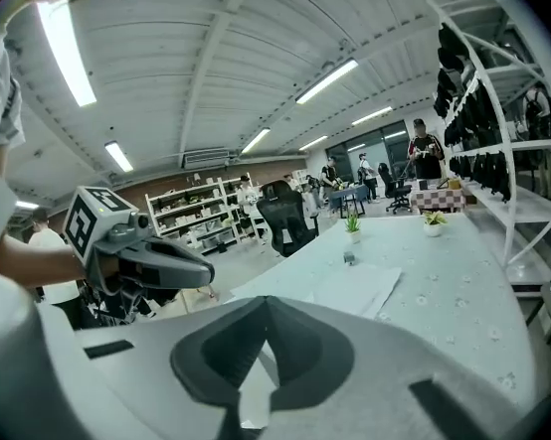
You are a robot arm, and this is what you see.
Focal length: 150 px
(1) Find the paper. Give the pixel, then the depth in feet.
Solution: x=358, y=287, 1.0 ft
